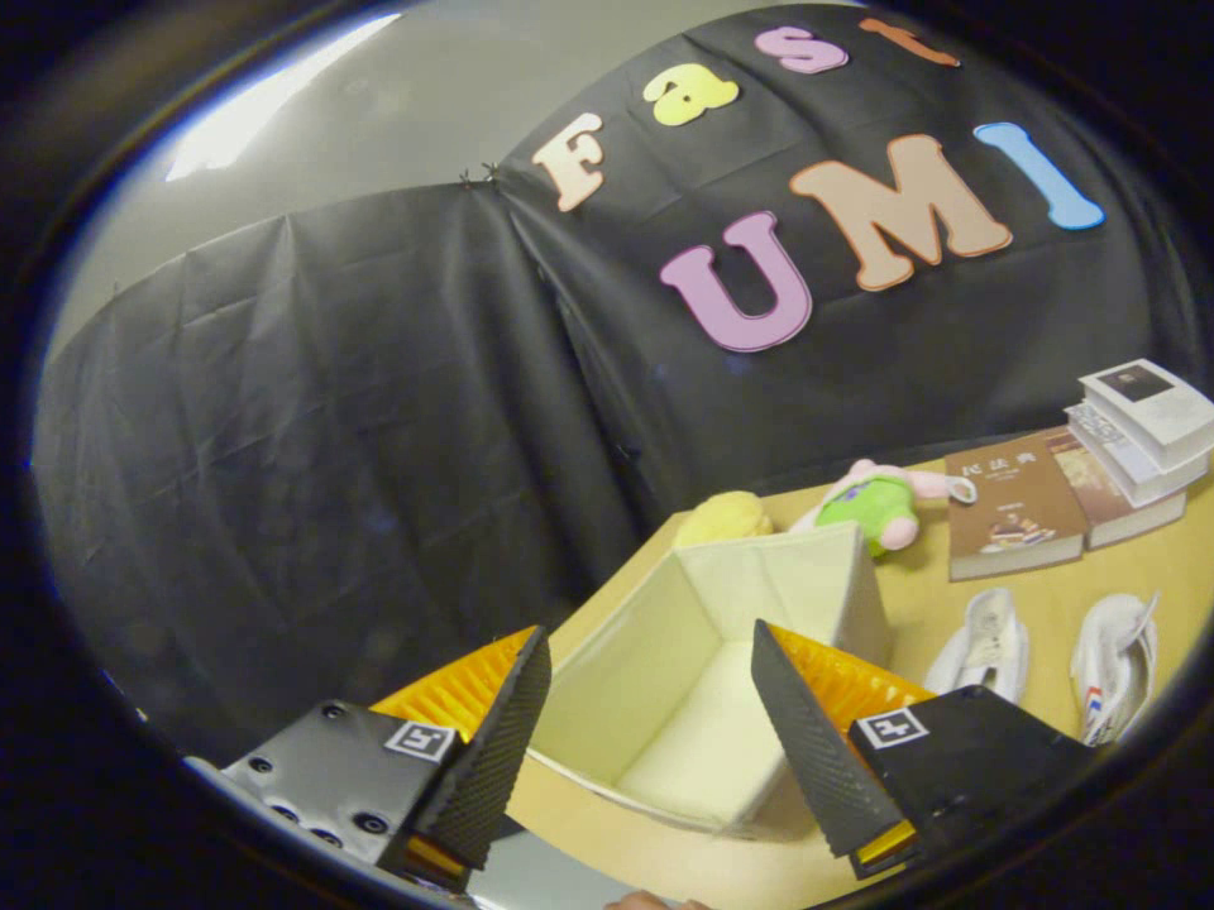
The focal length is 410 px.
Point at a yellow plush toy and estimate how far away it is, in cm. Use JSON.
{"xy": [722, 516], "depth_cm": 62.0}
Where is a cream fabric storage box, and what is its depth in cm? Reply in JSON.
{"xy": [806, 575], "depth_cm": 32.4}
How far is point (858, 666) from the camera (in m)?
0.099
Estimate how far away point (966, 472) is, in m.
0.460
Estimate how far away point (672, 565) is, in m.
0.384
